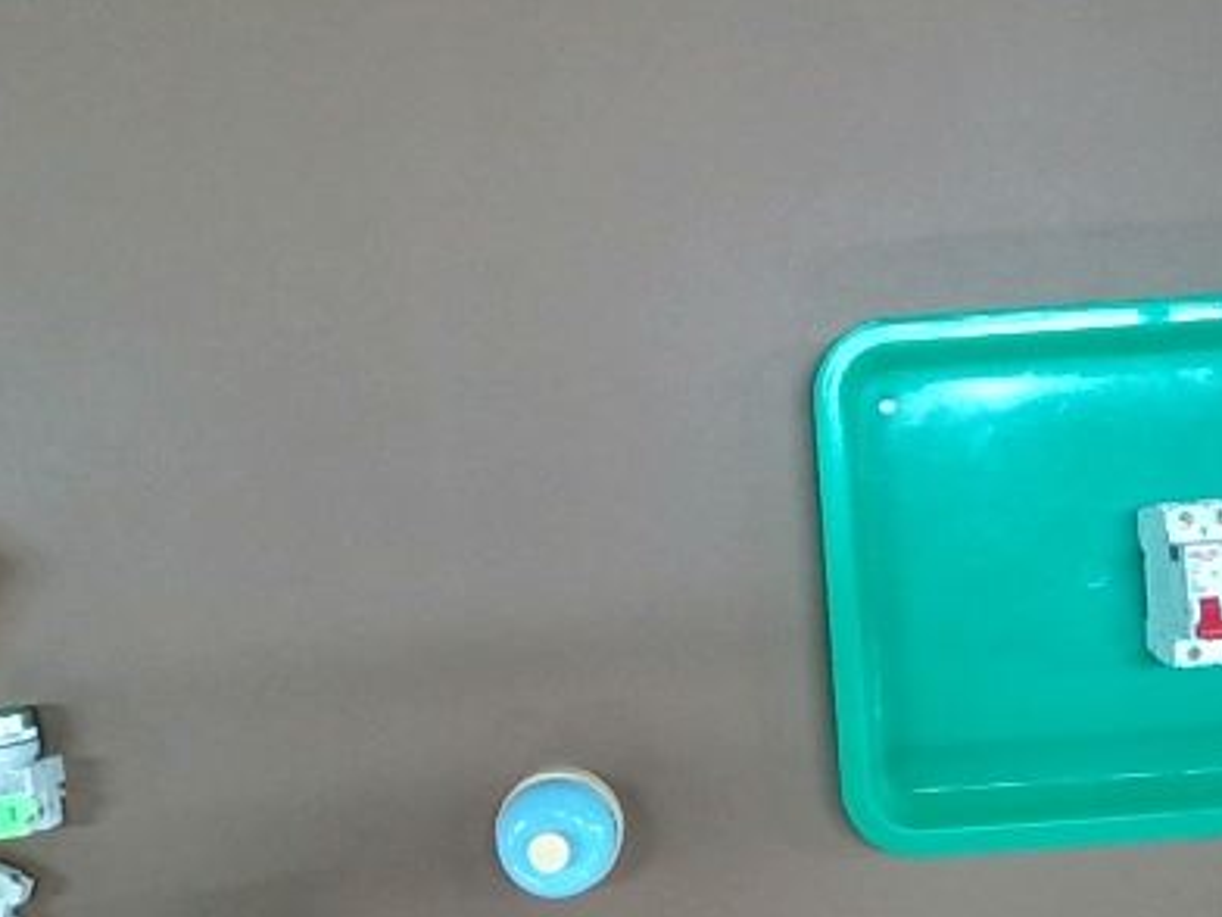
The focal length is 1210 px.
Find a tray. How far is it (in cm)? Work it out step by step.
Location: (992, 444)
Edges: (1150, 303), (1188, 835)
Span in pixels = √((1188 - 1150)² + (835 - 303)²) = 533 px
Physical span ≈ 26.1 cm
Distance from the camera = focal length × physical span / span in pixels = 1210 × 26.1 / 533 = 59.3 cm
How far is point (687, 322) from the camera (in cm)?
61.0
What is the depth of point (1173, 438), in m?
0.610
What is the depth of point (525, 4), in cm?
60.1
